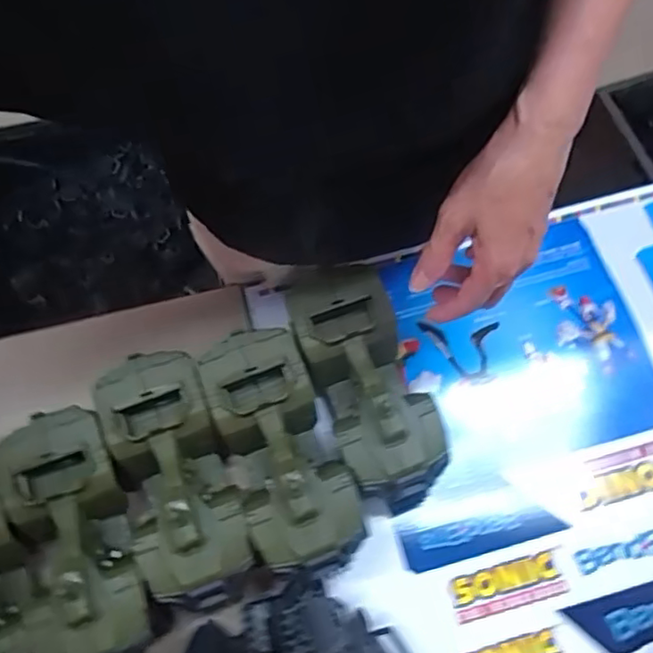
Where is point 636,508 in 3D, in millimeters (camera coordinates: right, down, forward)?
(247, 145, 494)

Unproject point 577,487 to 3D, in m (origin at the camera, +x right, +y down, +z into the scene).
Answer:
(0.203, 0.130, 0.501)

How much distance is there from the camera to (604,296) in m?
0.560

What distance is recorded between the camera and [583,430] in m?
0.522

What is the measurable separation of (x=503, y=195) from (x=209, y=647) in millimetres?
368

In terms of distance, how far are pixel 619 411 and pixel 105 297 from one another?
858mm

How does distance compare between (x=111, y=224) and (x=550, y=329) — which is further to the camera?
(x=111, y=224)

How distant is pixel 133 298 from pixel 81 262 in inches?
4.44

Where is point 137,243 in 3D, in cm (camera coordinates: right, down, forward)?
(-34.0, -14.9, 111.9)

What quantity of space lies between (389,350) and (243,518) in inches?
6.75

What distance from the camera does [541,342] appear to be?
21.56 inches

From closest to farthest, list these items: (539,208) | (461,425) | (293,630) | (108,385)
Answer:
(539,208) → (293,630) → (108,385) → (461,425)

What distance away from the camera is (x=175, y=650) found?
0.447 m

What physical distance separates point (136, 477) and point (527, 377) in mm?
335

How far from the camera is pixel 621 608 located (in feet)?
1.537

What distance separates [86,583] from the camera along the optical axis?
0.408 m

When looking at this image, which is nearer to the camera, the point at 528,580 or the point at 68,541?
the point at 68,541

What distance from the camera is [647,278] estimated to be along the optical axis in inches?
22.26

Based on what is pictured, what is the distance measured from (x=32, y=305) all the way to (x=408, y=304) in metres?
0.817

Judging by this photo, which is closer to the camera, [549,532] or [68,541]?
[68,541]

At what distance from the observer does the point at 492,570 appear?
0.479m

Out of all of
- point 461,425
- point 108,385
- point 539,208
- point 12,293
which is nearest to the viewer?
point 539,208

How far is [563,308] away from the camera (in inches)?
21.84
